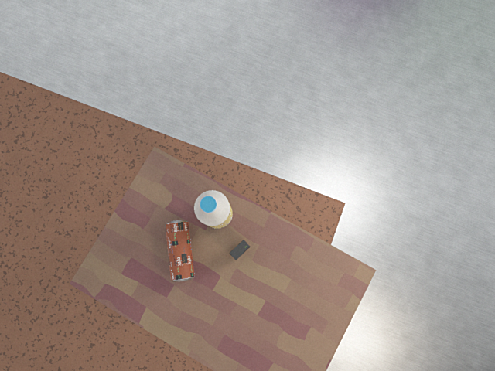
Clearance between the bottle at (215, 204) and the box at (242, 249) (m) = 0.052
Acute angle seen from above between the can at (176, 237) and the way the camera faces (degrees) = 7
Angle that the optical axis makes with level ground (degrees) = 81
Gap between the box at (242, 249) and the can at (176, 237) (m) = 0.086
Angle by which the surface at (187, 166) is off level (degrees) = 5
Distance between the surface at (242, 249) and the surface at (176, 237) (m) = 0.149
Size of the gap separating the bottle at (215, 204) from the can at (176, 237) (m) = 0.034
